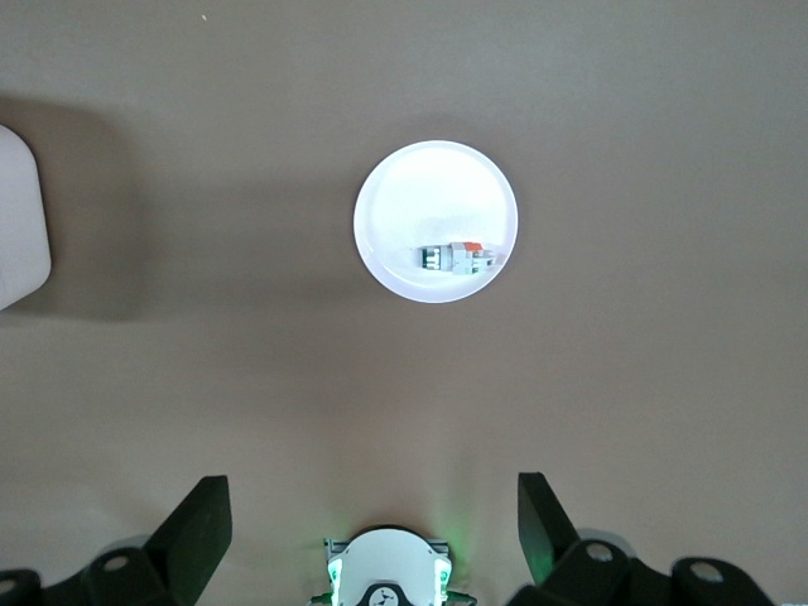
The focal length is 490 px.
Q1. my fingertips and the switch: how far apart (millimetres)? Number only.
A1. 401

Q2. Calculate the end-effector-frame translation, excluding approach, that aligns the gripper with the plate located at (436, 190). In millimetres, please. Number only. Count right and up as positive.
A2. [48, 143]

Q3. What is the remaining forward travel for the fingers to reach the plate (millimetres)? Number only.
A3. 405

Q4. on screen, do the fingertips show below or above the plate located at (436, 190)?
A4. below

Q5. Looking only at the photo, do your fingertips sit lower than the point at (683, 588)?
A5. no

